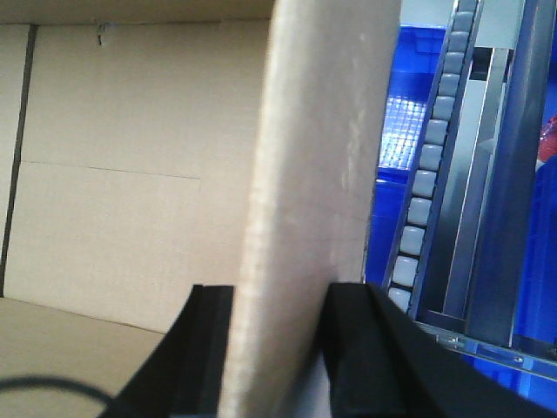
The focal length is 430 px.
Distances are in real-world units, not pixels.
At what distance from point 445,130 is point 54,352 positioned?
0.486 m

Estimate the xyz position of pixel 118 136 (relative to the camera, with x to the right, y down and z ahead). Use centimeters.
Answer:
(-13.6, -5.0, 37.1)

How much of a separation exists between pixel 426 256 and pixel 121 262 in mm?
321

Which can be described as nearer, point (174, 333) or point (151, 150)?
point (174, 333)

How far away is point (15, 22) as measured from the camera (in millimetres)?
408

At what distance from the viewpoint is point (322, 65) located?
89mm

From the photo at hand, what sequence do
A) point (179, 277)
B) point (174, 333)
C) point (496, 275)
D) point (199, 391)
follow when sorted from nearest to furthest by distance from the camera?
point (199, 391), point (174, 333), point (179, 277), point (496, 275)

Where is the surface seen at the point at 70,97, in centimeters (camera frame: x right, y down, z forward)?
(-18.4, -8.7, 38.8)

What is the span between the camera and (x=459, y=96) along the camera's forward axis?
576 millimetres

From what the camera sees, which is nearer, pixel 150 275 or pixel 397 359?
pixel 397 359

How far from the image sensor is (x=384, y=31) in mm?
148

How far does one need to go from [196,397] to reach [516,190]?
0.494m

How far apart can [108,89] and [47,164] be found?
0.090m

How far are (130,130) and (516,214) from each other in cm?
40.1

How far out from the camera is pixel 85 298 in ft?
1.217

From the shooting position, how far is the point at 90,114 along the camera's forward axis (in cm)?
38.1

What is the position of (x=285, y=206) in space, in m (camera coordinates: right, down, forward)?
(0.002, 0.002, 0.080)

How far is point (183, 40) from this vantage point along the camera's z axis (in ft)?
1.168

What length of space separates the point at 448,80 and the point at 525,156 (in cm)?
15.2

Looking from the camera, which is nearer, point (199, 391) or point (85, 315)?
point (199, 391)

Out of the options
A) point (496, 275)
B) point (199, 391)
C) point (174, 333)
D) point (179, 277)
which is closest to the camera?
point (199, 391)

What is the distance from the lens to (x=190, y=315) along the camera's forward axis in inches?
3.83

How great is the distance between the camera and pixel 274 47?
79 mm
